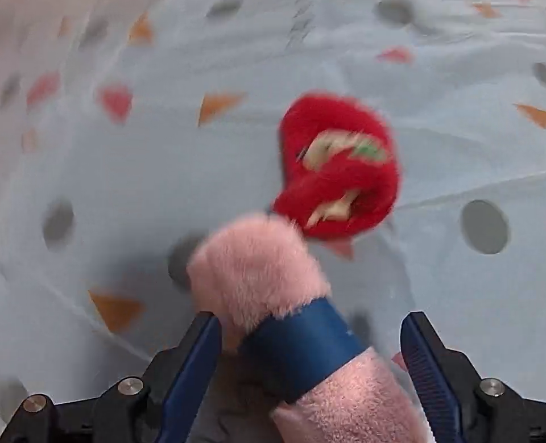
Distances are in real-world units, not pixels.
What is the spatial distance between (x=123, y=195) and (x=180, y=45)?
132 millimetres

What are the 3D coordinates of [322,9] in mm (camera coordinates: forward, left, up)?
(239, -35, 169)

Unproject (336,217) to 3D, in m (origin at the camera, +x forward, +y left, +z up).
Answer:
(0.152, -0.028, 0.002)

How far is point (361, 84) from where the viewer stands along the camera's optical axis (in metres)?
0.21

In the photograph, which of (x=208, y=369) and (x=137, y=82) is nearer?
(x=208, y=369)

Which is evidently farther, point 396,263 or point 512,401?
point 396,263

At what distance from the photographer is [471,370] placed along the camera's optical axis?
7.6 centimetres

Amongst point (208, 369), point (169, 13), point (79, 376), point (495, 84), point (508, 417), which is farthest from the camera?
point (169, 13)

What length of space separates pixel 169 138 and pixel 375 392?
18.1cm

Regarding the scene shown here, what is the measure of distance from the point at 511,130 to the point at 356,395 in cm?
19.4

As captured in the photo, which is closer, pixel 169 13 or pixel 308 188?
pixel 308 188

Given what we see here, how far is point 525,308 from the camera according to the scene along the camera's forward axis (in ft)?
0.47

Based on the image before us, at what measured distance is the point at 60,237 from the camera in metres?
0.19

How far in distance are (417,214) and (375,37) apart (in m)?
0.14

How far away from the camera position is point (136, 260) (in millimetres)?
179

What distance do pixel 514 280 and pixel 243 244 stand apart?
5.49 inches

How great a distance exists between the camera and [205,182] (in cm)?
19.3

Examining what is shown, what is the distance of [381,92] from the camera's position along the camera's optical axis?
20.6cm

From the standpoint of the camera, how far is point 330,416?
10.3cm

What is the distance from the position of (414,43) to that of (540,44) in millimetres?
139

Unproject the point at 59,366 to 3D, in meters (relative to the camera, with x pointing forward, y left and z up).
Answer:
(0.157, 0.122, -0.079)

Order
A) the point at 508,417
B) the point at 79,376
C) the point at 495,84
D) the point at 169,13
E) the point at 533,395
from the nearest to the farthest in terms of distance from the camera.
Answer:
1. the point at 508,417
2. the point at 533,395
3. the point at 79,376
4. the point at 495,84
5. the point at 169,13

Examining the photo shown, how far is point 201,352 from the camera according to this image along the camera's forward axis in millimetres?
98
